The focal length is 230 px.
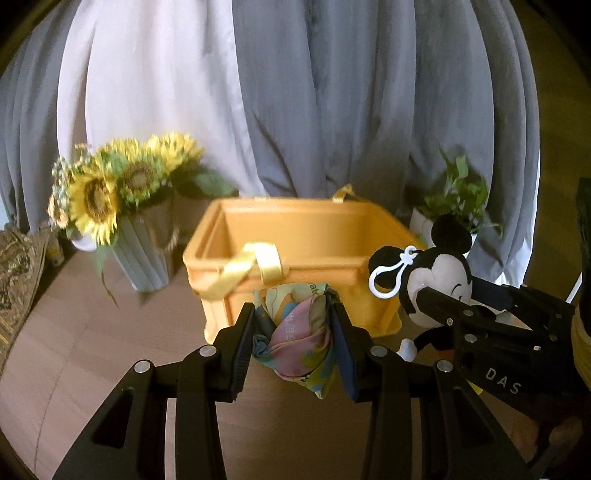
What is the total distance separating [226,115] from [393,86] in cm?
30.6

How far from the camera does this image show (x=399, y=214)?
0.479m

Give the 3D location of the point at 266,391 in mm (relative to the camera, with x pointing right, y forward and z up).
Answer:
(-32, 232, -167)

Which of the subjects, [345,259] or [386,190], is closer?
[345,259]

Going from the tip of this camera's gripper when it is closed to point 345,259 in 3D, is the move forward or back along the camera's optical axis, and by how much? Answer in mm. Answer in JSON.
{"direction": "forward", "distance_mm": 96}

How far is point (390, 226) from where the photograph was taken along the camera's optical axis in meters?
0.329

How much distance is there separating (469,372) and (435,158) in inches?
18.28

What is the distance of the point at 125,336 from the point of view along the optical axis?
26.3 centimetres

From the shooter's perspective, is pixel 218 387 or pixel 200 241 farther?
pixel 200 241

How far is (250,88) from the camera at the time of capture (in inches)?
14.26

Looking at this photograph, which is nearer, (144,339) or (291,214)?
(144,339)

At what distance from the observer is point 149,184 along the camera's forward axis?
0.223 metres

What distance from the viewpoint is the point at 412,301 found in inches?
5.84

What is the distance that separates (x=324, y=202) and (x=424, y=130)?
289 millimetres

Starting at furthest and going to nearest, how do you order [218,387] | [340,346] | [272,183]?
[272,183] → [340,346] → [218,387]

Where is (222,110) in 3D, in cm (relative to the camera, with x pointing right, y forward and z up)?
(-12.9, 34.7, 26.0)

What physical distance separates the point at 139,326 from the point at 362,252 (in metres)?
0.415

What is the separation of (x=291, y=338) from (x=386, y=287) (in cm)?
10.6

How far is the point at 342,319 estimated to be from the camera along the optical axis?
3.90 inches

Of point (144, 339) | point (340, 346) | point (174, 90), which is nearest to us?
point (340, 346)

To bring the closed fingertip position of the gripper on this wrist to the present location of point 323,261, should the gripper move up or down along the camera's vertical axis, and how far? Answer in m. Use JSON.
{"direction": "up", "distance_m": 0.025}

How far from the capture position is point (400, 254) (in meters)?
0.167

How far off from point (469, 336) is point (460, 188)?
1.044 ft

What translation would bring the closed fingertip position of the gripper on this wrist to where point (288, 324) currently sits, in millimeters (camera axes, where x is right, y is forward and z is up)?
(-2, -28, 1)

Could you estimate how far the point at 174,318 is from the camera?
31.2 centimetres

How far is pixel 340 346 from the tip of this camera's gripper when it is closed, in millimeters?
45

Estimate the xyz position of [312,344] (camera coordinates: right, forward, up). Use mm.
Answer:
(9, 100, -44)
